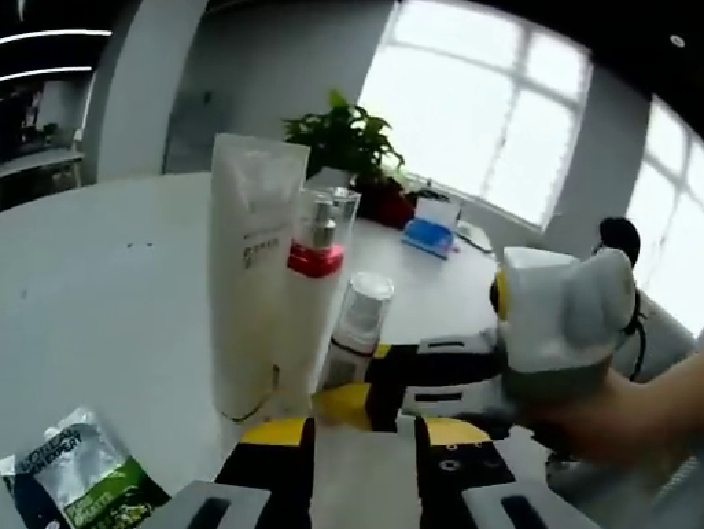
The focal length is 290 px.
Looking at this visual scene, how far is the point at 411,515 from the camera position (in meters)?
0.137

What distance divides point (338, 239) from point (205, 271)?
10.43 inches

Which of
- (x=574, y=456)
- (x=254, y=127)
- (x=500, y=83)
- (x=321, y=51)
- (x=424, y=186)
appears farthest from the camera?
(x=254, y=127)

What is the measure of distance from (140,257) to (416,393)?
15.76 inches

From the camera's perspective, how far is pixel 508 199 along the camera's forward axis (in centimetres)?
192.8

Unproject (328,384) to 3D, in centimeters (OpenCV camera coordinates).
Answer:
(-1.6, 7.8, 17.8)

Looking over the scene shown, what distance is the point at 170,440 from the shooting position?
14.2 cm

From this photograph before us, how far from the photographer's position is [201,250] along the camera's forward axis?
16.14 inches

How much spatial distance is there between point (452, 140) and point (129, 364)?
225.4cm

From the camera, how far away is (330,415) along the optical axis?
17.0cm

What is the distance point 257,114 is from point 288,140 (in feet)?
6.417

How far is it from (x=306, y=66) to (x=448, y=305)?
2509 millimetres

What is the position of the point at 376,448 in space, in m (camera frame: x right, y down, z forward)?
(0.019, 0.139, 0.189)

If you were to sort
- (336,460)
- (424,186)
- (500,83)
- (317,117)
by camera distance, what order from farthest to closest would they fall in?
(500,83) > (424,186) > (317,117) > (336,460)

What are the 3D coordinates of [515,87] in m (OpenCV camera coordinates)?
(1.211, -1.388, 1.647)

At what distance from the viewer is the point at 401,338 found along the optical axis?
34.3cm

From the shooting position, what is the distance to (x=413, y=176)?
2.117 meters

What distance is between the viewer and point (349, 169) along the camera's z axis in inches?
33.27

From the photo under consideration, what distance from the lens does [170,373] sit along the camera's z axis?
0.639ft

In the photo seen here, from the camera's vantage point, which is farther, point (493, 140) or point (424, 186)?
point (493, 140)

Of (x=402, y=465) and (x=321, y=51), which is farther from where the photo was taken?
(x=321, y=51)

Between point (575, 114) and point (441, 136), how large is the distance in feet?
3.766

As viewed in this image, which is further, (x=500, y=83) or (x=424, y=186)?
(x=500, y=83)
